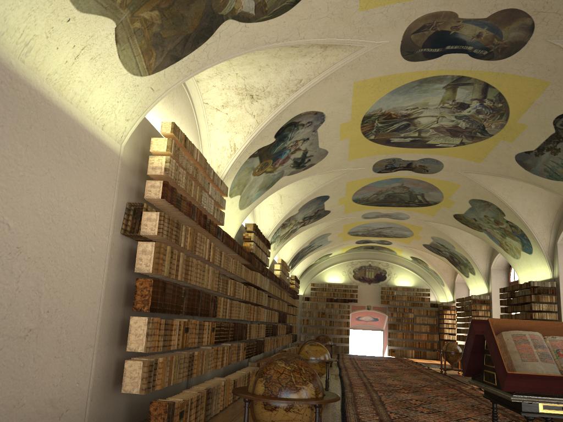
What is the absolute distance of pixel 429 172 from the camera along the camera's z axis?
17641 mm

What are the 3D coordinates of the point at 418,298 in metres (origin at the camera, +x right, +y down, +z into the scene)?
(9.68, 5.46, 34.40)

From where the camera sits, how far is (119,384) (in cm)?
749

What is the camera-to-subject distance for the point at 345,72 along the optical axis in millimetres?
10474

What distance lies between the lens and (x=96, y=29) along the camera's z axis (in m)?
5.63

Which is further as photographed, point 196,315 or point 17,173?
point 196,315

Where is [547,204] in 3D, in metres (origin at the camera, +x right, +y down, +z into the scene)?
(9.43, -0.57, 17.29)

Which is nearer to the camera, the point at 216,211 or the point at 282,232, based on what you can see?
the point at 216,211

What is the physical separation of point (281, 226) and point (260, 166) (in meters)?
7.04

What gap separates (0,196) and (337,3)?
6097 mm

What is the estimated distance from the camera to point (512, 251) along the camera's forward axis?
67.7 ft

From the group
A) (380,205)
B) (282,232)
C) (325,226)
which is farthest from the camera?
(325,226)

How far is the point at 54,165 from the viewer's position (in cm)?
546

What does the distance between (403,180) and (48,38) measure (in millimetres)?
15589

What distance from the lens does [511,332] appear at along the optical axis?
5.33m

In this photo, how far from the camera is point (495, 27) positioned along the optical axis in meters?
9.22

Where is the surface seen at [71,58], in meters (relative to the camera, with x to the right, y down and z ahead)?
(-2.37, -1.83, 5.49)

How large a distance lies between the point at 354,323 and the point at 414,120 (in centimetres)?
2635

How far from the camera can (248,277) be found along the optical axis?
47.2 ft

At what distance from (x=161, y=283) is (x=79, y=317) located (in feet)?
4.73

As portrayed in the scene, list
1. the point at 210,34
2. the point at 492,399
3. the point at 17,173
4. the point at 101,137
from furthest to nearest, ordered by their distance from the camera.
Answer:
the point at 210,34, the point at 101,137, the point at 492,399, the point at 17,173

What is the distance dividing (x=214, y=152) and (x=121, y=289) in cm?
495

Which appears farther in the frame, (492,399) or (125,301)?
(125,301)
